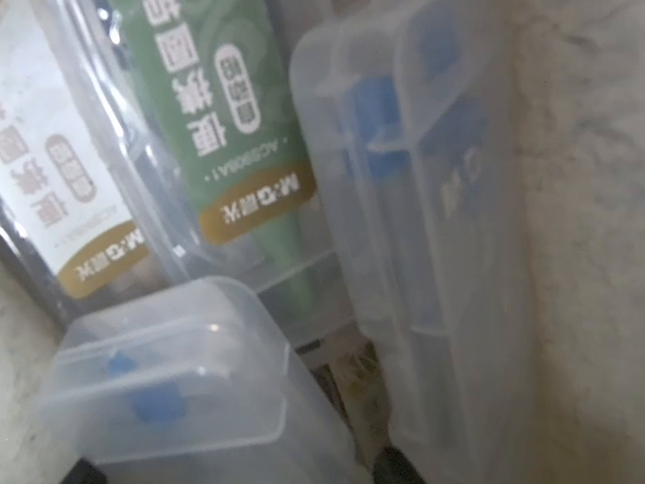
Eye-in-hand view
Input: i need the depth for the spot at (47, 217)
(A) 3 inches
(B) 2 inches
Output: (A)
Input: What's the camera depth reading for the spot at (79, 113)?
(A) 7 inches
(B) 3 inches
Output: (B)
Input: I'd like the distance from the camera to the spot at (15, 84).
(A) 1 inch
(B) 3 inches
(C) 2 inches
(D) 4 inches
Output: (B)
Input: For this image, determine the depth of the spot at (168, 105).
(A) 7 inches
(B) 1 inch
(C) 3 inches
(D) 2 inches
Output: (C)
Input: How distant is the spot at (168, 105) from the spot at (598, 12)?
(A) 1 inch
(B) 3 inches
(C) 5 inches
(D) 10 inches
Output: (B)
Input: What is the depth value of the spot at (7, 20), in inches? Round it.
Output: 3 inches
